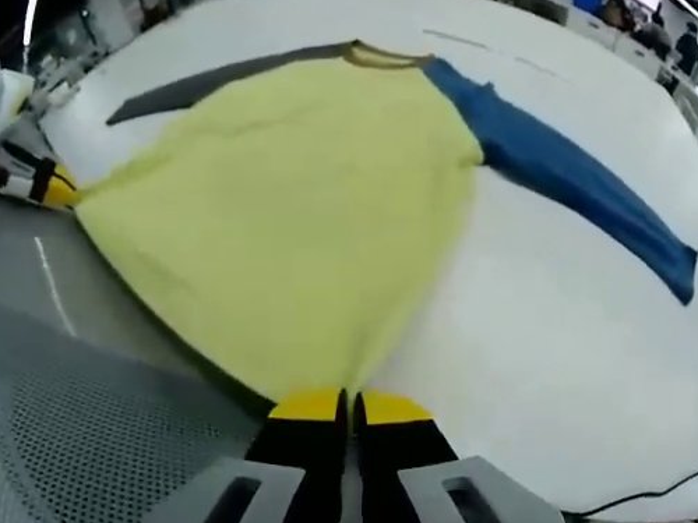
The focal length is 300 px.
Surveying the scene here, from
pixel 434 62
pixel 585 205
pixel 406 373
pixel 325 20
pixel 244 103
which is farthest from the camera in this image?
pixel 325 20

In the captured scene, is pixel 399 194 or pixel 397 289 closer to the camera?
pixel 397 289

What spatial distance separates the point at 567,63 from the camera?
14.57 inches

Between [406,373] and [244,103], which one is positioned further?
[244,103]

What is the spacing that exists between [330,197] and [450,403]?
0.538 ft

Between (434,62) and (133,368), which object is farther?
(434,62)

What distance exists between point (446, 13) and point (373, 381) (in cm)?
76.9

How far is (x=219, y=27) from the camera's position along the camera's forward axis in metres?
0.591

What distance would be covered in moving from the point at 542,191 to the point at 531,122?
0.364 feet

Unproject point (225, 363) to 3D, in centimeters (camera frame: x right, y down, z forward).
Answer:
(-7.5, 6.2, 16.2)

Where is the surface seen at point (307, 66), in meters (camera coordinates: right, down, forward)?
(-0.057, -0.268, 0.340)

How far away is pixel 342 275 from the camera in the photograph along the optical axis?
186 millimetres

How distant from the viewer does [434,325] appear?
0.177m

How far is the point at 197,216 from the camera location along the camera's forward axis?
21.7cm

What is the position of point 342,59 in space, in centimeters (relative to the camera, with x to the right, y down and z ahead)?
(-0.9, -28.7, 35.0)

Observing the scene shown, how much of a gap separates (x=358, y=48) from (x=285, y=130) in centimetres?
22.9

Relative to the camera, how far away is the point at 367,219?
20.5 centimetres

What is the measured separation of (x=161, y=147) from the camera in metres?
0.267

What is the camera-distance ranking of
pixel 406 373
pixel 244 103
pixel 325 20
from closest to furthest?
pixel 406 373 → pixel 244 103 → pixel 325 20

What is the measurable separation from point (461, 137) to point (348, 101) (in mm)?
129

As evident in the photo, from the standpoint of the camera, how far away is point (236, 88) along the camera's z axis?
1.020 ft

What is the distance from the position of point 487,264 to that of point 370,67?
303mm

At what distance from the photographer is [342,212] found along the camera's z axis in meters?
0.209
